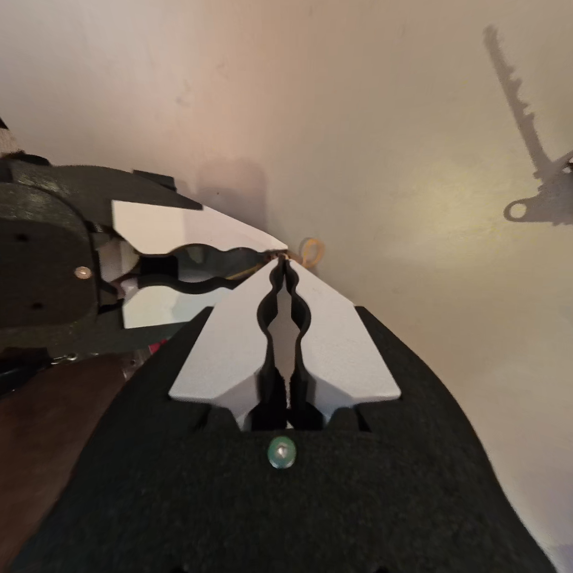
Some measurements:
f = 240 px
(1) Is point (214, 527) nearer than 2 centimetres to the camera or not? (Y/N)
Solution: N.
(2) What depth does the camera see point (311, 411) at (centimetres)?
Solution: 20.9 centimetres.
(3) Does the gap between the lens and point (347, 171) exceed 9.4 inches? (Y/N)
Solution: N.
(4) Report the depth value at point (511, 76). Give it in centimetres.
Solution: I'd say 12.2 centimetres.
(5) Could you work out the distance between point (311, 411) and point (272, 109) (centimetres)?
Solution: 23.0 centimetres or so.
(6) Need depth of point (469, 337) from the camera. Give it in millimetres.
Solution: 167 millimetres or so.
